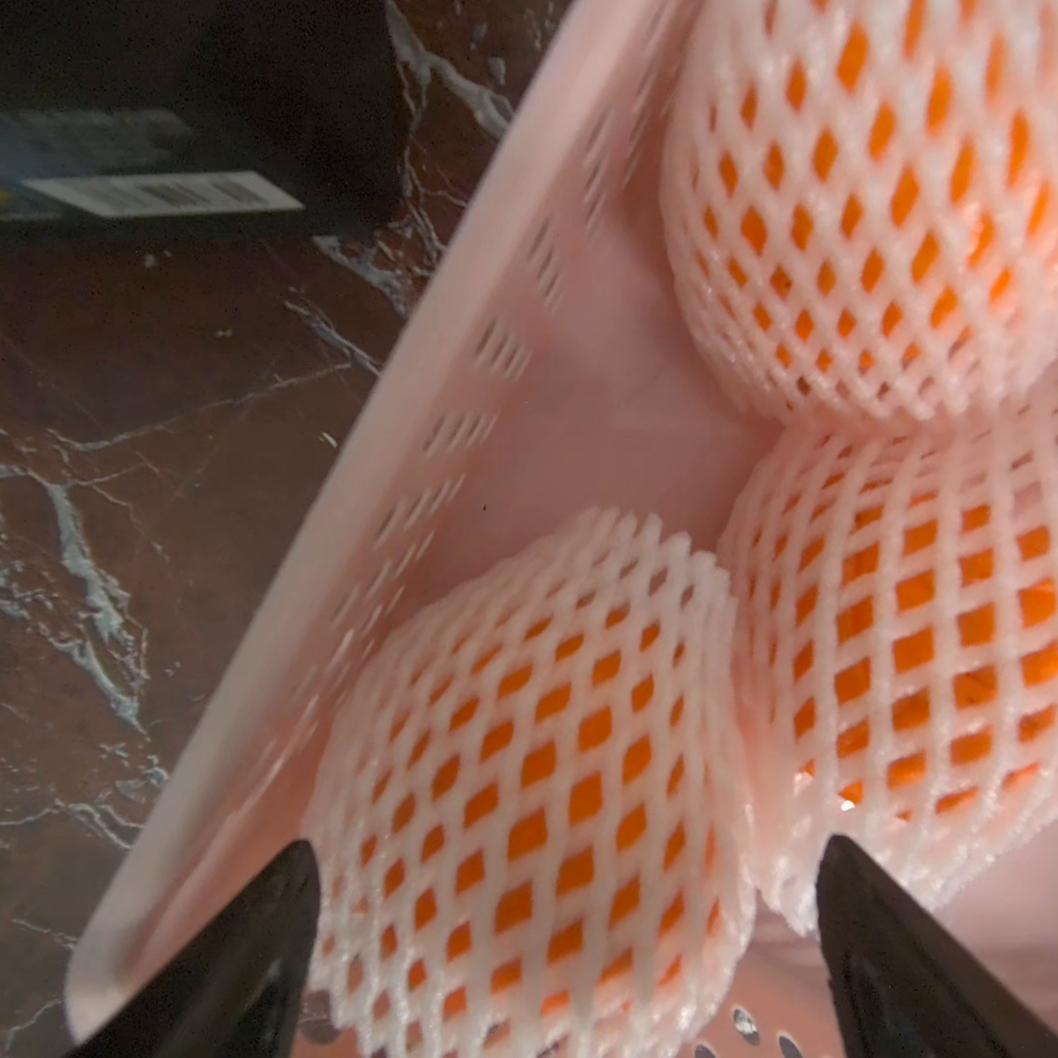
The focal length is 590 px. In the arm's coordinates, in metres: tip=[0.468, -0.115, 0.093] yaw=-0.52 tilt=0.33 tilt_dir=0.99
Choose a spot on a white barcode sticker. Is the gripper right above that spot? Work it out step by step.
White barcode sticker: at (160, 192)
Where the gripper would land: (567, 862)
Error right in the image ≈ -0.072 m
Error up in the image ≈ 0.105 m
Image right, in the arm's axes = (cos(yaw), sin(yaw)) = (cos(-0.52), sin(-0.52)) = (0.868, -0.497)
Image up, in the arm's axes = (-sin(yaw), cos(yaw)) = (0.497, 0.868)
Move = error right × image right + error up × image up = -0.072 × (0.868, -0.497) + 0.105 × (0.497, 0.868) = (-0.010, 0.127) m
Target = tip + move = (0.468, -0.115) + (-0.010, 0.127) = (0.458, 0.012) m
Distance to move = √((-0.010)² + 0.127²) = 0.127 m
Lined up (within 0.02 m)? 0.127 ≥ 0.02, so no
